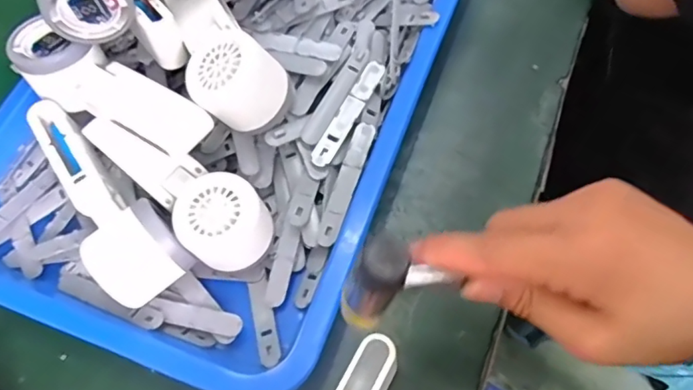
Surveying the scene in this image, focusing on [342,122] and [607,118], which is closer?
[342,122]

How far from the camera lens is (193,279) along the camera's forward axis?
1.235 feet

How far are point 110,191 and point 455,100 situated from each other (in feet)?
0.906

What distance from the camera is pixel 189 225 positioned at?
0.338 metres

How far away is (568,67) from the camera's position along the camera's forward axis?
43.9 centimetres

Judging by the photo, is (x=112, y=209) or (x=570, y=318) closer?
(x=570, y=318)

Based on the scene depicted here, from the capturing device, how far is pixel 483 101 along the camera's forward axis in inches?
17.12

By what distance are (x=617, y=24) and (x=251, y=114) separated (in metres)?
0.339

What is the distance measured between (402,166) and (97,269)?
0.229 m

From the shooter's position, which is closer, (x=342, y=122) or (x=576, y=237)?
(x=576, y=237)

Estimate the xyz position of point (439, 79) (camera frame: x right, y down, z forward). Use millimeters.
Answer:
(79, -97, 447)

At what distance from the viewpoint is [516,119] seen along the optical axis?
42.1cm

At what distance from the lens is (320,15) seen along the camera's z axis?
0.424 m

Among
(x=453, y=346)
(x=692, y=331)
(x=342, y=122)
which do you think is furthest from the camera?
(x=342, y=122)

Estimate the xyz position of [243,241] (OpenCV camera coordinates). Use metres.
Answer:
(-0.067, 0.031, 0.341)

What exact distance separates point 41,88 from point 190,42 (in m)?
0.118

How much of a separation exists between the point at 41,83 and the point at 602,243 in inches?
15.38

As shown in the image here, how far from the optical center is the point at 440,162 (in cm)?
41.2

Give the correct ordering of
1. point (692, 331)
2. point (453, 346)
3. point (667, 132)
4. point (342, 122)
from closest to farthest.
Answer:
point (692, 331) < point (453, 346) < point (342, 122) < point (667, 132)

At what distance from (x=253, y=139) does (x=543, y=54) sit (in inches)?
10.00

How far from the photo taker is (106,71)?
0.393 meters

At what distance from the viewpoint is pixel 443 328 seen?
0.350 m

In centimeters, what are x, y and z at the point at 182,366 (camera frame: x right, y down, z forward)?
(-10.2, 10.7, 32.3)
